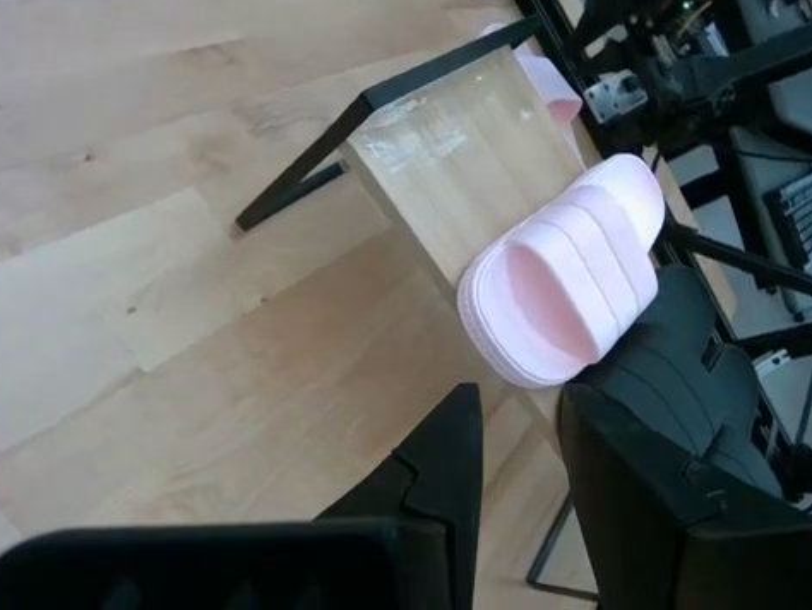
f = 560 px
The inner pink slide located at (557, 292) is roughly 0.091 m across.
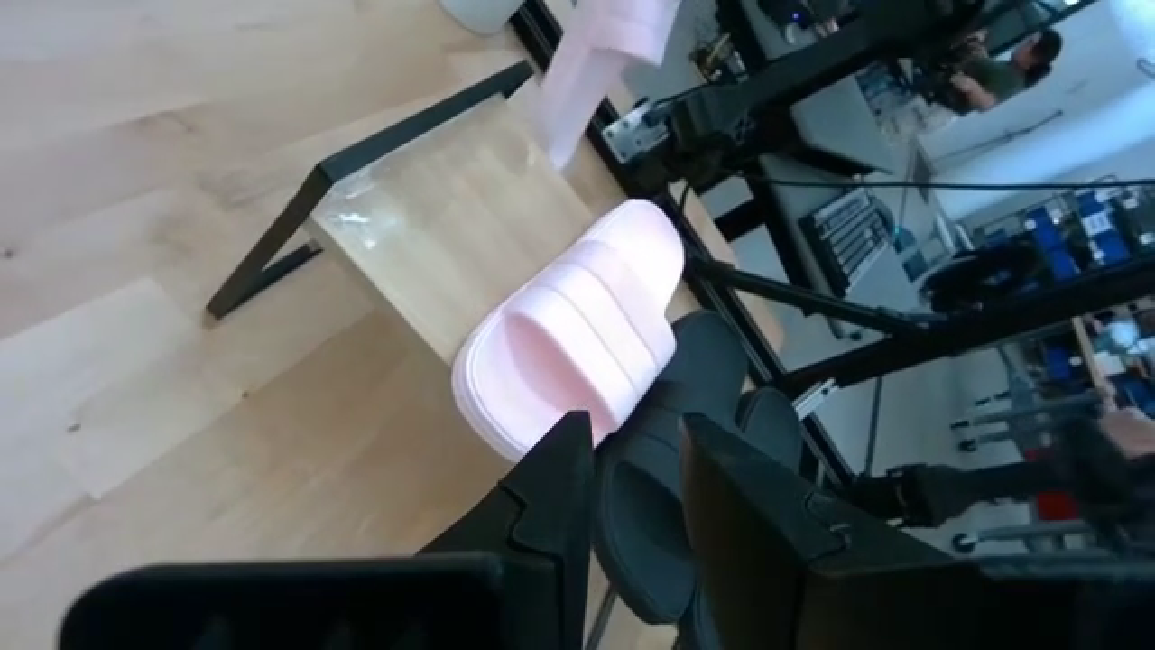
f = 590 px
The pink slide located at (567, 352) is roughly 0.091 m across.
